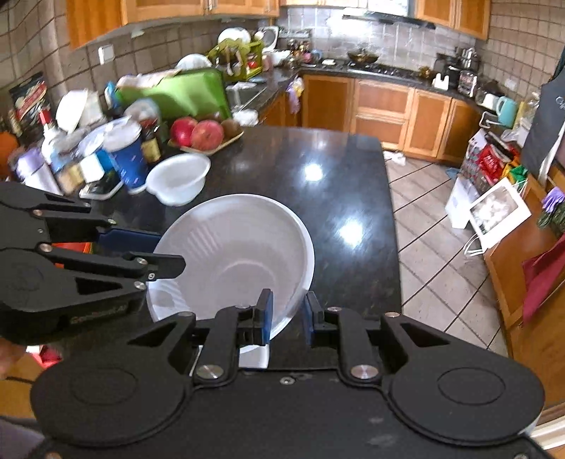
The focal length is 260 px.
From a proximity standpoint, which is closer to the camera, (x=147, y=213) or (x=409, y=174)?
(x=147, y=213)

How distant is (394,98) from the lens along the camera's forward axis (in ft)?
7.29

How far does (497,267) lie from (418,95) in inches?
69.17

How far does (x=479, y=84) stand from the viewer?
1730 mm

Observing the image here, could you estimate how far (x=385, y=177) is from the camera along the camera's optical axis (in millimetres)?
552

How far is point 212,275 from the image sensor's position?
194 millimetres

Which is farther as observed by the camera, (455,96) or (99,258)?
(455,96)

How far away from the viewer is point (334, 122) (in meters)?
2.58

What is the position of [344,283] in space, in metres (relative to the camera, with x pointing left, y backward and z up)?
(-0.077, -0.362, -0.073)

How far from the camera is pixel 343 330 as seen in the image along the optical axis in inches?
3.05

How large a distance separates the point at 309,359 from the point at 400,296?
0.518 feet

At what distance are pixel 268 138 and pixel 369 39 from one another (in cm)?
267.3

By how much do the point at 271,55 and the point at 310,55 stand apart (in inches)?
18.96

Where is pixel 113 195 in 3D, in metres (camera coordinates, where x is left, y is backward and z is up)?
(0.420, -0.521, 0.086)

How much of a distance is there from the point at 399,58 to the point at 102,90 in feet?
9.60

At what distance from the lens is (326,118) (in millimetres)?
2562

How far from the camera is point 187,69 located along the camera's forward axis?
2.376 feet

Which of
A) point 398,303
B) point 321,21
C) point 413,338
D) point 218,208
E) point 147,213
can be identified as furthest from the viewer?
point 321,21

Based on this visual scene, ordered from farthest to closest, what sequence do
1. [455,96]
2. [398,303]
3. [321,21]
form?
1. [321,21]
2. [455,96]
3. [398,303]

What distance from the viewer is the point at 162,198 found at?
45.5 cm

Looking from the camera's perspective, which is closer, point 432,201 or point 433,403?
point 433,403

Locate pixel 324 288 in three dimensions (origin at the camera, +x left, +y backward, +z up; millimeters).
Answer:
(-48, -358, -79)

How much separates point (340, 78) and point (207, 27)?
4.378 ft
